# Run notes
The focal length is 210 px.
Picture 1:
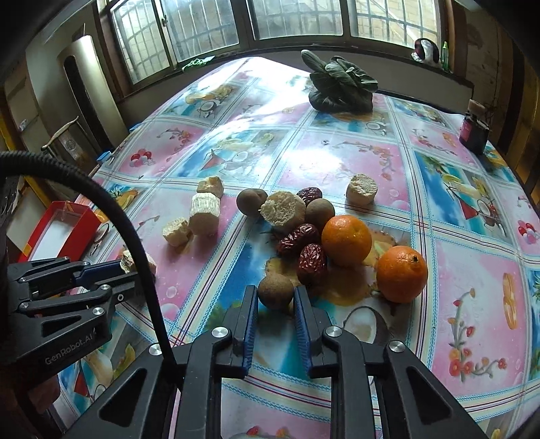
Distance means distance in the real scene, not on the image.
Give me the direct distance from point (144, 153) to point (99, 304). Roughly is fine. 303 millimeters
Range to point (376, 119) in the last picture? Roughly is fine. 273 millimeters
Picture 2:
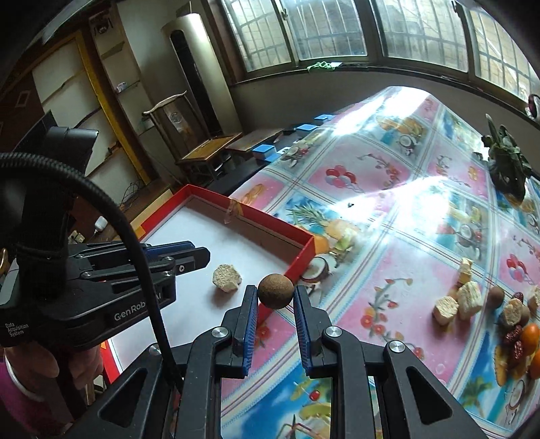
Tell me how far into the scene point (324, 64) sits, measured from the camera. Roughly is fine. 954 millimeters
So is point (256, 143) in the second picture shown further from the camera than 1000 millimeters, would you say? yes
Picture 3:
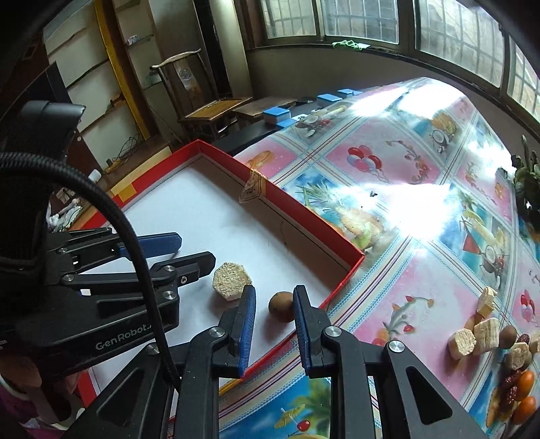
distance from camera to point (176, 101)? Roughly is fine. 1184 millimeters
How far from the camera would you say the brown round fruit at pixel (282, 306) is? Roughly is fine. 129 millimeters
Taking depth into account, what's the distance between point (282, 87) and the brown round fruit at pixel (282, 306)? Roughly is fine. 1815 millimeters
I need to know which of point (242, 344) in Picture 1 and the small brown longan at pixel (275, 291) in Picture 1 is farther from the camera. the small brown longan at pixel (275, 291) in Picture 1
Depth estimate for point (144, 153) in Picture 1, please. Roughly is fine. 288 millimeters
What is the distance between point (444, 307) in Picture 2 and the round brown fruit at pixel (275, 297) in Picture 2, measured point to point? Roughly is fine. 153 millimeters
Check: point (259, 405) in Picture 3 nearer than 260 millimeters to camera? yes
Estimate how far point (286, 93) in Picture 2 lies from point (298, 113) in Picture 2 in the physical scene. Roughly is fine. 194 millimeters
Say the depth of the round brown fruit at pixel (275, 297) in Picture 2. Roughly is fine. 117 millimeters
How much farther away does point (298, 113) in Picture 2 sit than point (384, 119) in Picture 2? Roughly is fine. 1088 millimeters
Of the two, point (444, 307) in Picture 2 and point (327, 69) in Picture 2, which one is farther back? point (327, 69) in Picture 2
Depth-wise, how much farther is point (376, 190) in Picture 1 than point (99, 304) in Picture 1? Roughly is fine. 74 millimeters
